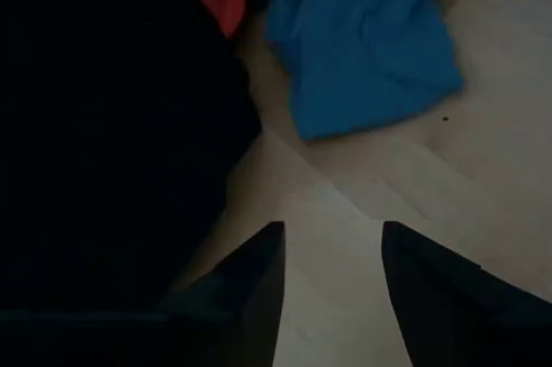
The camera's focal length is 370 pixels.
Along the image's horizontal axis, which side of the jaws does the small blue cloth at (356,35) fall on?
Right
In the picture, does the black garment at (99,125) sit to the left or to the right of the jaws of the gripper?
Left
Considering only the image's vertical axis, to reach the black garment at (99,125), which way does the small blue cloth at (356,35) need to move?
Down
